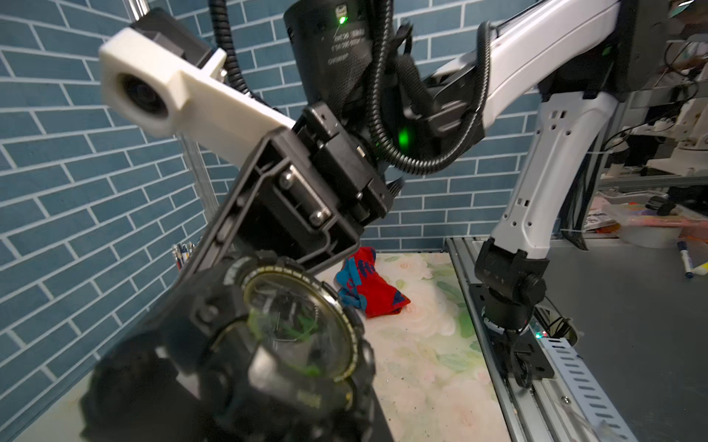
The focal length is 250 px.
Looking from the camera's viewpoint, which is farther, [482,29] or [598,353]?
[598,353]

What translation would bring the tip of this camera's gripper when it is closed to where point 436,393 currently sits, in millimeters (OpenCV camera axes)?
(131, 161, 262)

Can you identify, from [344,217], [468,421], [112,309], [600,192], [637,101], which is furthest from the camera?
[600,192]

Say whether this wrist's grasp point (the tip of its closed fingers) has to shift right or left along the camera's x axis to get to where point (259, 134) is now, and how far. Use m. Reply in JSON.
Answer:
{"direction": "left", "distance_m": 0.043}

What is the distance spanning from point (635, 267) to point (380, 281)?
53.6 cm

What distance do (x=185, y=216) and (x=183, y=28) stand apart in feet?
2.389

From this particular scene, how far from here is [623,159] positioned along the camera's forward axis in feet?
2.658

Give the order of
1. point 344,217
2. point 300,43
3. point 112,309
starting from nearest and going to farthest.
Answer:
point 344,217, point 300,43, point 112,309

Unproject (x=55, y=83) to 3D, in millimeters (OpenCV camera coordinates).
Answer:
(-531, -265, 455)

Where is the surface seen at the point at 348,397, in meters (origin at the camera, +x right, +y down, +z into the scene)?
(0.001, 0.042, 0.070)

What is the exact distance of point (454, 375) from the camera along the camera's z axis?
376mm

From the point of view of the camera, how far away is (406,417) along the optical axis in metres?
0.334

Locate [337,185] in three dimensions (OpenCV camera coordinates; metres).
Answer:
(-0.004, -0.022, 0.116)

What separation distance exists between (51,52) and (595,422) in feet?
3.298

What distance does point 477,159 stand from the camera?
0.600m

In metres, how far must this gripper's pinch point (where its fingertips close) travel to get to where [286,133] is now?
0.099

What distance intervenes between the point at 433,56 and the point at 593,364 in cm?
57.6

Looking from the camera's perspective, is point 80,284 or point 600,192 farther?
point 600,192

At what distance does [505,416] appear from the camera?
32.6 centimetres

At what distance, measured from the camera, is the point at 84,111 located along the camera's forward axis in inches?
19.50

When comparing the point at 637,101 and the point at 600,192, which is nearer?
the point at 637,101

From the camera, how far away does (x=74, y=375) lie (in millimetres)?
464

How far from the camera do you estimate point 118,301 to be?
54.4 cm

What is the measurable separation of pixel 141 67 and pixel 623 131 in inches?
28.62

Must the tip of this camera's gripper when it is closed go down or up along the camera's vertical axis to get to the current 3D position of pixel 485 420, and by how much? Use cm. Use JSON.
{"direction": "down", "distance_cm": 17.3}

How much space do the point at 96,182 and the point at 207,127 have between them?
23.47 inches

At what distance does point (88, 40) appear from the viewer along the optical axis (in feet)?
1.644
